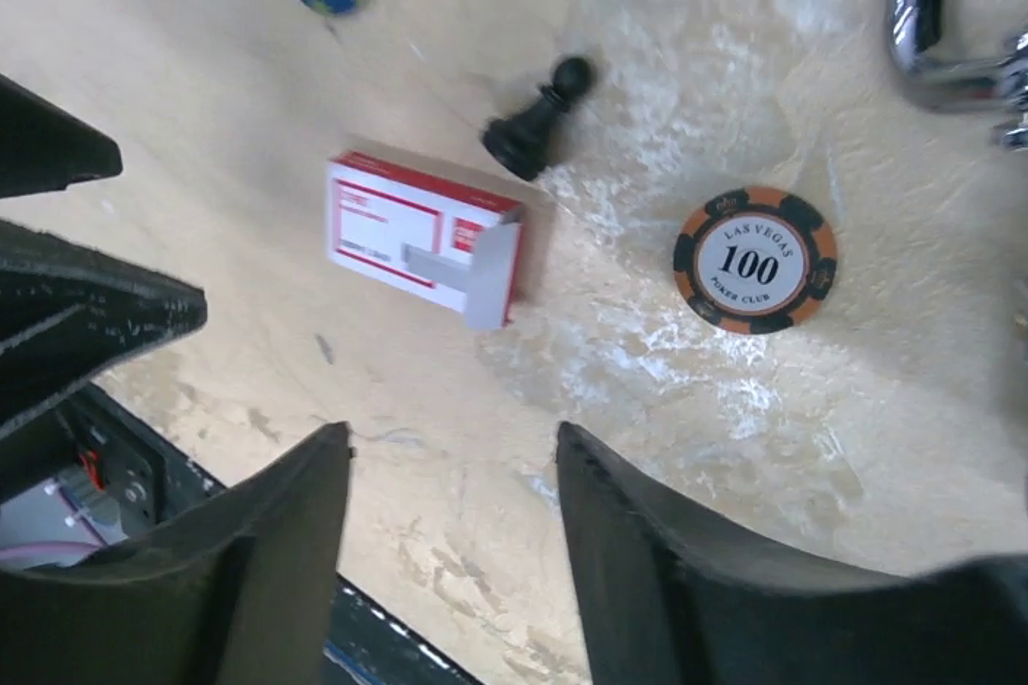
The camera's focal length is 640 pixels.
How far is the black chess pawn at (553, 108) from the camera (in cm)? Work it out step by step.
Physical size ≈ 3.6 cm
Opposite edges: (499, 163), (595, 67)
Size in the image = sqrt((595 - 499)^2 + (163 - 67)^2) = 136 px
Distance = focal length * physical size / size in the image = 640 * 3.6 / 136 = 16.9 cm
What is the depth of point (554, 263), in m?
0.200
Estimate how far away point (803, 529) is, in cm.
19.2
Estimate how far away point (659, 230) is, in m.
0.178
